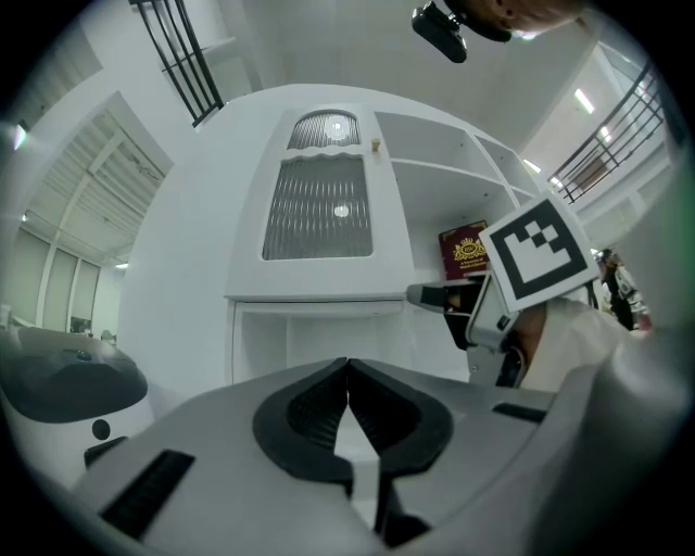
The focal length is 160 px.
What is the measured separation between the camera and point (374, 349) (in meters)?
0.451

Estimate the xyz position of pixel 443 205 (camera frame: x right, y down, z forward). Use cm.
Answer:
(32.4, -24.3, 47.9)

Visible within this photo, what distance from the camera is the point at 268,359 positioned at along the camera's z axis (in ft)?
1.041

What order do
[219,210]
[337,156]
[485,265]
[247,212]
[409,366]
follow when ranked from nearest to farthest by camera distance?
1. [409,366]
2. [247,212]
3. [337,156]
4. [485,265]
5. [219,210]

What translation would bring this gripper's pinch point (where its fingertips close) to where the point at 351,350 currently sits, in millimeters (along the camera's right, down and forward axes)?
(4, 156, 341)

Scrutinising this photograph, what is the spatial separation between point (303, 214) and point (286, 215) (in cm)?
3.2

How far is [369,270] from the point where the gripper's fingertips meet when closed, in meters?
0.147

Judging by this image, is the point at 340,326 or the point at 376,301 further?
the point at 340,326

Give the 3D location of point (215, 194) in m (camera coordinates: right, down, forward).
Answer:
(-0.651, -0.413, 0.633)

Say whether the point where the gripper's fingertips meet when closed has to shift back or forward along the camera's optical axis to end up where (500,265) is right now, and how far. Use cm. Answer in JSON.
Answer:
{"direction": "back", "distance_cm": 1.9}

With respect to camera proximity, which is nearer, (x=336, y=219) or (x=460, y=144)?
(x=336, y=219)

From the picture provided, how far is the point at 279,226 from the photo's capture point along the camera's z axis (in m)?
0.269

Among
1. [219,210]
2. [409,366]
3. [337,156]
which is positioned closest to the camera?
[409,366]

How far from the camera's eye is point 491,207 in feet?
1.387

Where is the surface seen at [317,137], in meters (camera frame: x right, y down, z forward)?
(-0.075, -0.360, 0.341)

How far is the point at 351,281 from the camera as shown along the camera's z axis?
0.235 m

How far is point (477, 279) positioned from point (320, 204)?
267 millimetres

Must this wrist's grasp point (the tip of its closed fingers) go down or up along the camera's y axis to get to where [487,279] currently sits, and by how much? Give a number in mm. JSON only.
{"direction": "up", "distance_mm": 52}

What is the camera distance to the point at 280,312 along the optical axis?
0.783ft

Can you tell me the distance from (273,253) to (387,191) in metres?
0.234

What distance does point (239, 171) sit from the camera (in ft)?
2.221

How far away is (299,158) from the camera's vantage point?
0.315 meters

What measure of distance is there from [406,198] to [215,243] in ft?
2.400

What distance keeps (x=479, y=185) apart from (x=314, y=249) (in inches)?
20.40

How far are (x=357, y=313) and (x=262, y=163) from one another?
39.1 centimetres

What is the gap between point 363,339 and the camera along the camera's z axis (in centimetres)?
45.9

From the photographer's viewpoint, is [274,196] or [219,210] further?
[219,210]
